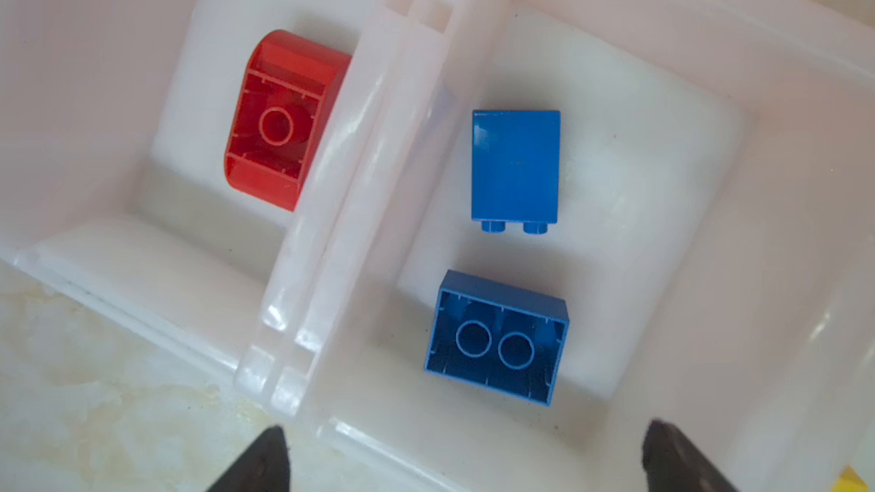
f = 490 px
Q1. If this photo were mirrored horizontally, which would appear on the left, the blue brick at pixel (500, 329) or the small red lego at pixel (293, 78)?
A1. the blue brick

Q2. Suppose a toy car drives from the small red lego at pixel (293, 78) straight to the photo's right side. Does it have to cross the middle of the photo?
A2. yes

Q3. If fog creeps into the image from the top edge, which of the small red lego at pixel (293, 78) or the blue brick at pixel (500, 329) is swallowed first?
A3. the small red lego

